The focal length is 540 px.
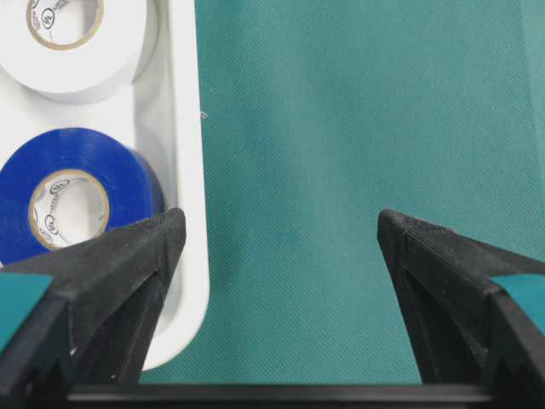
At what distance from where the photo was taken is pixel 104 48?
0.243 m

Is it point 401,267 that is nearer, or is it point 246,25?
point 401,267

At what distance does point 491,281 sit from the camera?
99 mm

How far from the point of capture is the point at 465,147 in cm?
24.1

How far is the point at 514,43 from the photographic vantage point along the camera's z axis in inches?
9.61

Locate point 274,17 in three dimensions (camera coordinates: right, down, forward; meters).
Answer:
(0.005, -0.087, 0.258)

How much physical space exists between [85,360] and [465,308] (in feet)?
0.277

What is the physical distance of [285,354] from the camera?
0.786ft

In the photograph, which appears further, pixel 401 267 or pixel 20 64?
pixel 20 64

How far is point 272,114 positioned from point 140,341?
0.145 metres

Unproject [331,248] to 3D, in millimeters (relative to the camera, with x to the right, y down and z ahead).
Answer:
(30, 21, 243)

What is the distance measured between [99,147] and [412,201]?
5.56 inches

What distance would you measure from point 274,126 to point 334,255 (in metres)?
0.065

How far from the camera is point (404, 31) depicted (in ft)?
0.822

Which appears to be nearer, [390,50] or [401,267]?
[401,267]

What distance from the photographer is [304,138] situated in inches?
9.83

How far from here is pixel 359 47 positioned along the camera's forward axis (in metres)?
0.252

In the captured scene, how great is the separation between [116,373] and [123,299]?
0.019m

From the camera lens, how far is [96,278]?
10.5 centimetres

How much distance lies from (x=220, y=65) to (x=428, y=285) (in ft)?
0.554

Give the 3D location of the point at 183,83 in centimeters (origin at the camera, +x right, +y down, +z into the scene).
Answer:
(-3.2, -4.7, 21.6)
